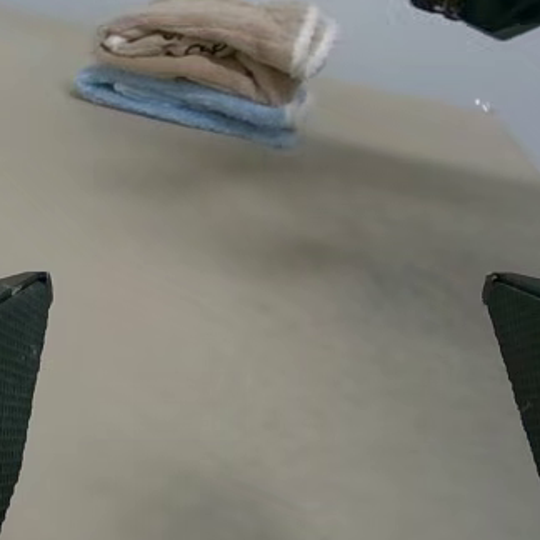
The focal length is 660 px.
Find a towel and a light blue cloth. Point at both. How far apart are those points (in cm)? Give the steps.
Towel: at (230, 45), depth ≈ 47.4 cm
Light blue cloth: at (187, 104), depth ≈ 50.5 cm
Gap in the image plane ≈ 4.8 cm
Depth gap = 50.5 - 47.4 = 3.1 cm
Straight-line distance = sqrt(gap in the image plane^2 + depth gap^2) = sqrt(4.8^2 + 3.1^2) = 5.7 cm
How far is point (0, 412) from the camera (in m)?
0.081
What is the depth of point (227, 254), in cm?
31.8
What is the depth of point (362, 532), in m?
0.188
